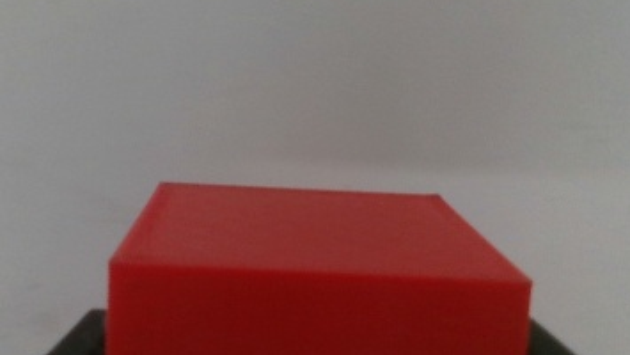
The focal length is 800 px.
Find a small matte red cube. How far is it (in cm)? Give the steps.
Pixel: (316, 318)
Edges: (107, 330), (525, 336)
Apparent size = √((525 - 107)² + (336 - 330)²) = 418 px
True size ≈ 5.3 cm
Distance from the camera = focal length × true size / apparent size = 800 × 5.3 / 418 = 10.1 cm
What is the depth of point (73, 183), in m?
0.201
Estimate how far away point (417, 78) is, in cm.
19.7
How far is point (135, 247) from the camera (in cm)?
10.6
